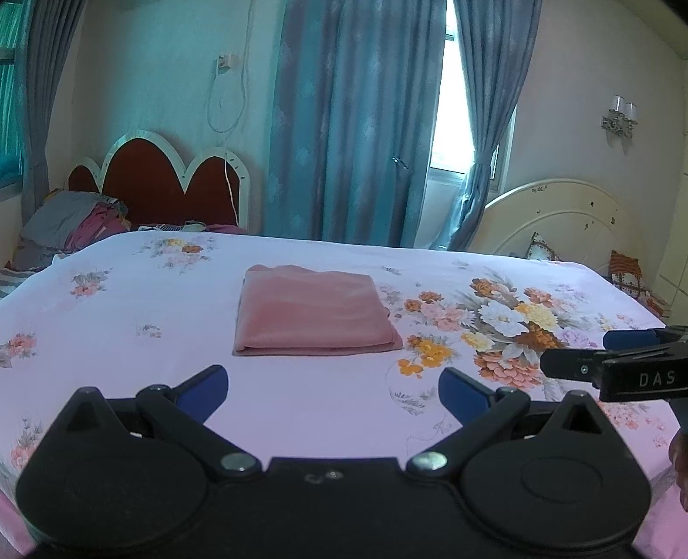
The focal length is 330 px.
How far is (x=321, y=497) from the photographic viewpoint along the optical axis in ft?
0.16

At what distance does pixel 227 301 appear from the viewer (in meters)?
0.55

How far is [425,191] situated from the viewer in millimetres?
1547

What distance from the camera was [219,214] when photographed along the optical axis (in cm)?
166.0

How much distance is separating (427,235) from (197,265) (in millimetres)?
1327

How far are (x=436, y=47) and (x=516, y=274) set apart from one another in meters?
1.21

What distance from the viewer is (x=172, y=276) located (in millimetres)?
607

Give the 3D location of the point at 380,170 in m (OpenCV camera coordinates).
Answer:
(0.184, -0.549, 1.555)

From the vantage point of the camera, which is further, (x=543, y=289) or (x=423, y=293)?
(x=543, y=289)

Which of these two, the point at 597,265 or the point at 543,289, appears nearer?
the point at 543,289

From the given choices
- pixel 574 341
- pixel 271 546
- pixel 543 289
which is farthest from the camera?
pixel 543 289

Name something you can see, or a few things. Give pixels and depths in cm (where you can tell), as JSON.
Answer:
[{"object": "pink garment", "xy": [314, 316], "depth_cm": 48.7}, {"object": "scalloped red headboard", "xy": [164, 180], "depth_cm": 157.0}, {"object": "wall lamp", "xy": [620, 116]}, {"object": "bright window", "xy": [446, 97]}, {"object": "bed", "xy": [124, 388], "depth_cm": 31.1}]

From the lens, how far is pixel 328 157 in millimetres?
1532

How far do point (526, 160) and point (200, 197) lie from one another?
185.5 cm

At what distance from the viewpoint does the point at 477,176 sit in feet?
5.00

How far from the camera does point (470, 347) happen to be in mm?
500

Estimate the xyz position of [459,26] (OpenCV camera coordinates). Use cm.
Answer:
(61.1, -132.0, 122.0)

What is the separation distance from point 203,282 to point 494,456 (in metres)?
0.62
